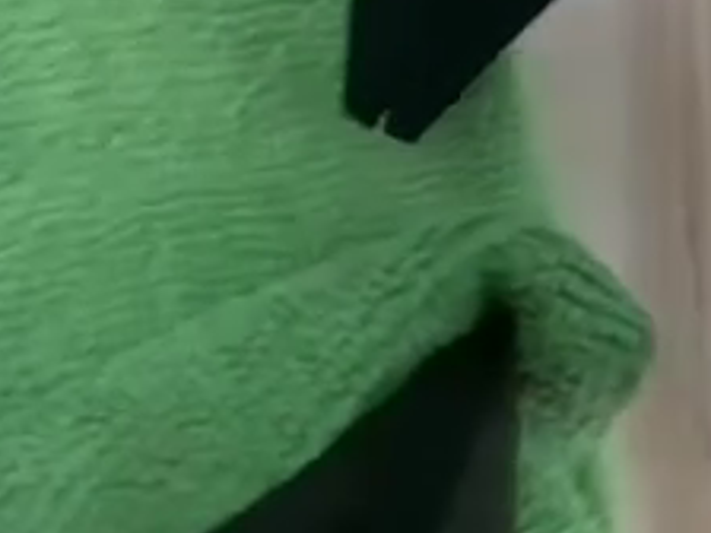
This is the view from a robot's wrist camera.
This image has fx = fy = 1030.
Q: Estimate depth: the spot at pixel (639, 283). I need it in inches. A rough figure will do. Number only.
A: 6
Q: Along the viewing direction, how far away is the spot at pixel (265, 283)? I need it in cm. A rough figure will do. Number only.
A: 12
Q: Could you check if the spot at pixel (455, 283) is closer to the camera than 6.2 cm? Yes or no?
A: no
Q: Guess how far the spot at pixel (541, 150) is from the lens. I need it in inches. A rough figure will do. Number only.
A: 6
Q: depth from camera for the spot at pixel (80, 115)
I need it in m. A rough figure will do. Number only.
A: 0.11
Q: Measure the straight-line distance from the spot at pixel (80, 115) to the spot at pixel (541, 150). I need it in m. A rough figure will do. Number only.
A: 0.06
